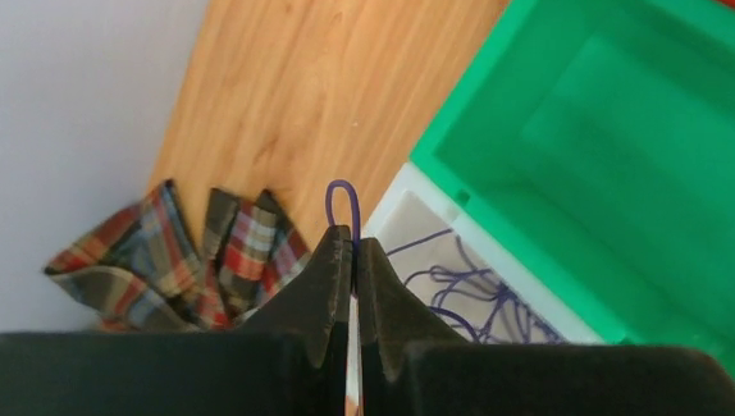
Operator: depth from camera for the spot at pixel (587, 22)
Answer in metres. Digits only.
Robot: 0.27
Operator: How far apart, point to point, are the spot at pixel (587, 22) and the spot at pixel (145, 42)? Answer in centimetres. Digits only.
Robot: 36
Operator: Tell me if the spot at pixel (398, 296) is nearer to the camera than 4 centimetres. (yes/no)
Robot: no
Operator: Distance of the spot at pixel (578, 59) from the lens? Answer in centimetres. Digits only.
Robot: 29
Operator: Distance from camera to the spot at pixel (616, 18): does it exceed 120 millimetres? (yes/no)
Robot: yes
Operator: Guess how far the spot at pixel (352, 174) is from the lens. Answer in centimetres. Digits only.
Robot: 39
